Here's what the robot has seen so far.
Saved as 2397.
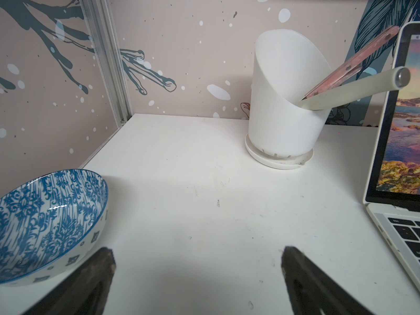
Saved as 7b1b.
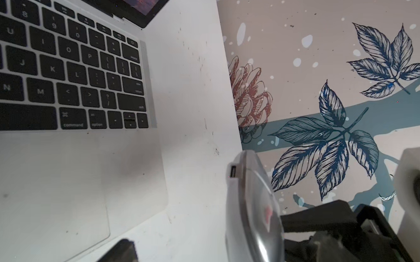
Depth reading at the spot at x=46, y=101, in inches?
6.8
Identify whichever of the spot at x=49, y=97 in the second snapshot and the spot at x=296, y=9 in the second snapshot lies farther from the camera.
spot at x=296, y=9 in the second snapshot
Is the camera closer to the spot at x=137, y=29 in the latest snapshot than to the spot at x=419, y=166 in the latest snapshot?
No
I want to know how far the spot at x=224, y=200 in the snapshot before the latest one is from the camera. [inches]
10.0
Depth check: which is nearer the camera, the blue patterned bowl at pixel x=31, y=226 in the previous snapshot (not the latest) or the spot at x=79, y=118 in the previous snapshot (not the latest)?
blue patterned bowl at pixel x=31, y=226 in the previous snapshot (not the latest)
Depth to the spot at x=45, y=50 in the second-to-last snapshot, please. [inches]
11.1
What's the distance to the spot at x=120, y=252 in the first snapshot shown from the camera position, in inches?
7.6
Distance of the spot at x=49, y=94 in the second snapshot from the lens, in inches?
6.9
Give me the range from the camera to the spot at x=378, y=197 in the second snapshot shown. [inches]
22.1
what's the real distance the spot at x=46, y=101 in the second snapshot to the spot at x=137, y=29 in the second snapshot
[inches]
6.0
